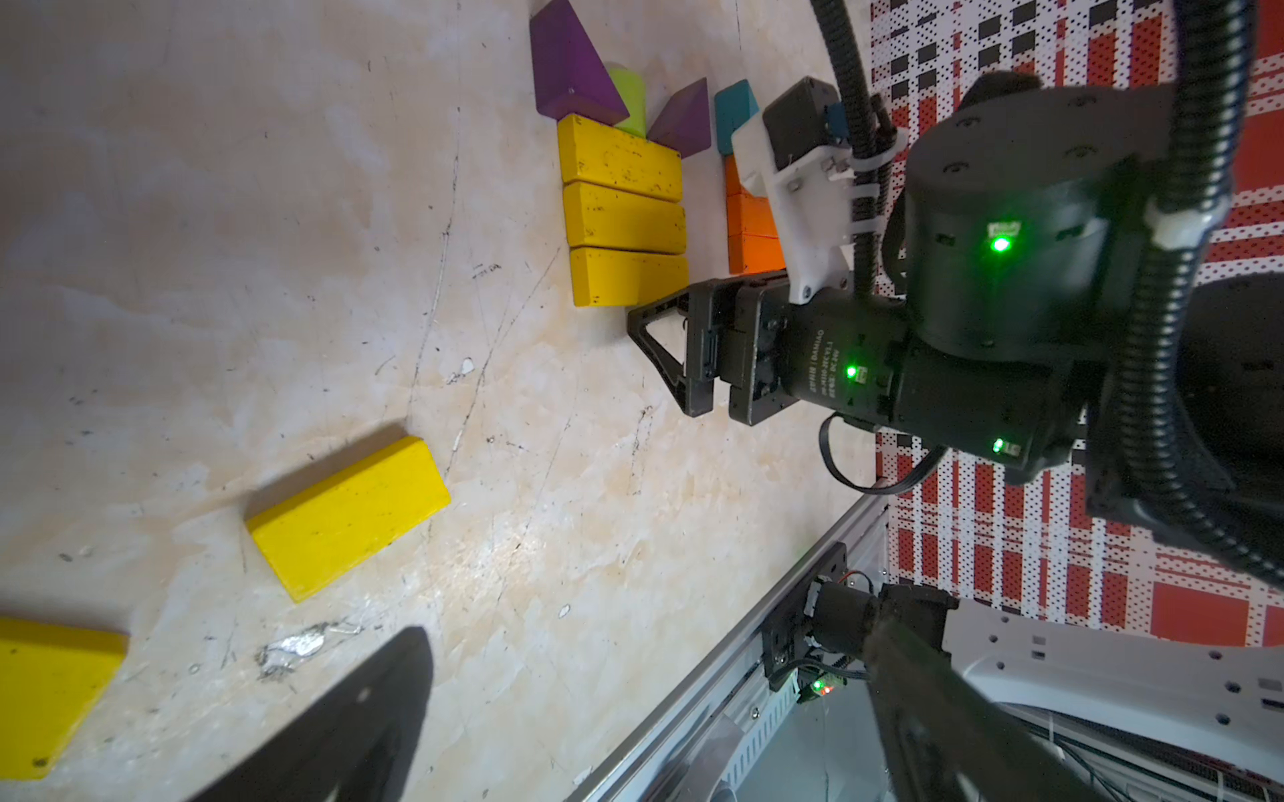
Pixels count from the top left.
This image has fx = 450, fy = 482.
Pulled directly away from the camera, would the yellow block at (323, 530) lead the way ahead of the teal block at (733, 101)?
No
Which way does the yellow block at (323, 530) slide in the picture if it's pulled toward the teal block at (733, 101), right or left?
Right
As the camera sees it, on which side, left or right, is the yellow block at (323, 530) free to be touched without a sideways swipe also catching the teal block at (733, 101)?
Left
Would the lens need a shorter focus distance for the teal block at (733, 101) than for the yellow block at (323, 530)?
No
